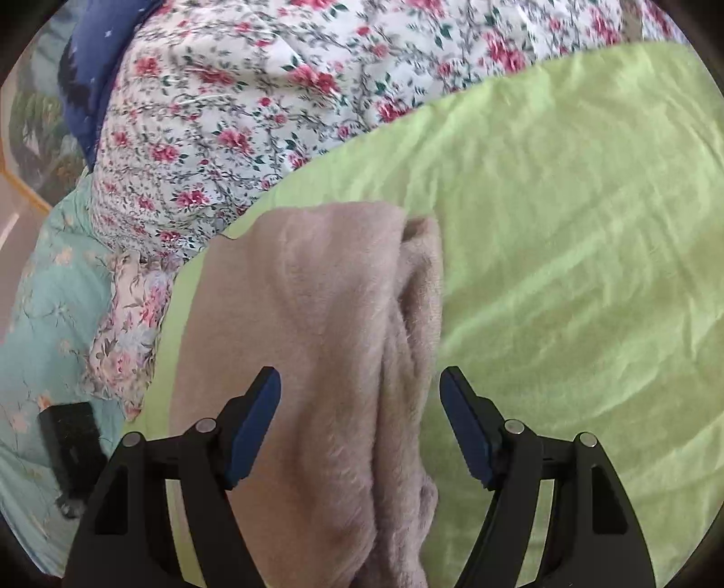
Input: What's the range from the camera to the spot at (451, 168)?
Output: 0.182m
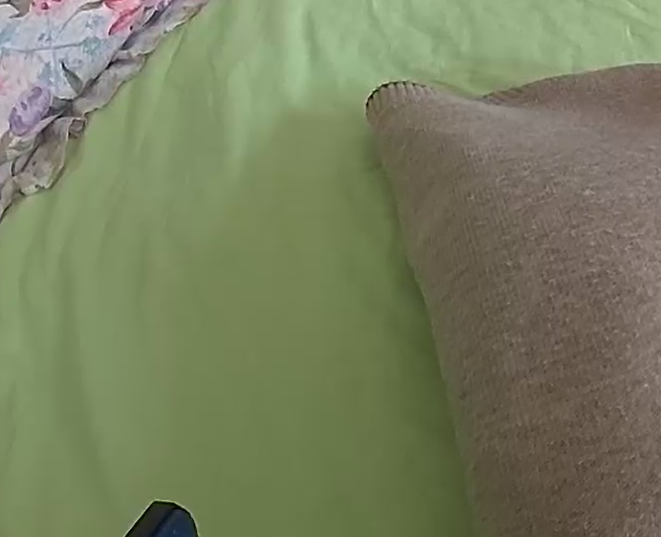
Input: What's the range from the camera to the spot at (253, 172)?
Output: 0.341m
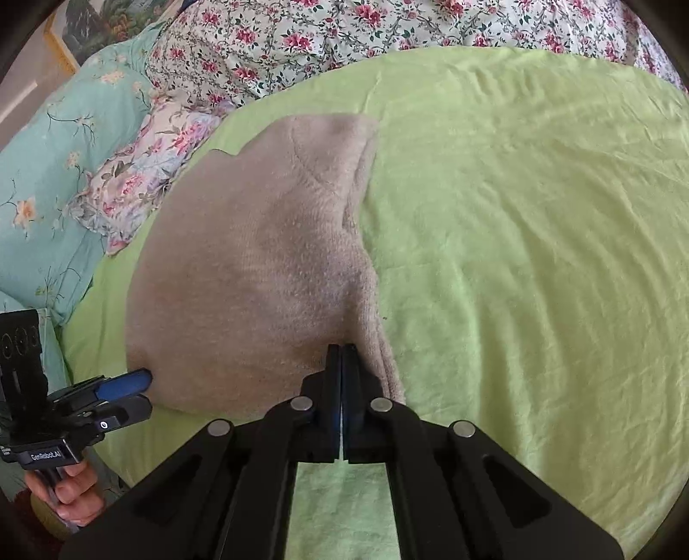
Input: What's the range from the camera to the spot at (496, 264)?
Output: 0.133m
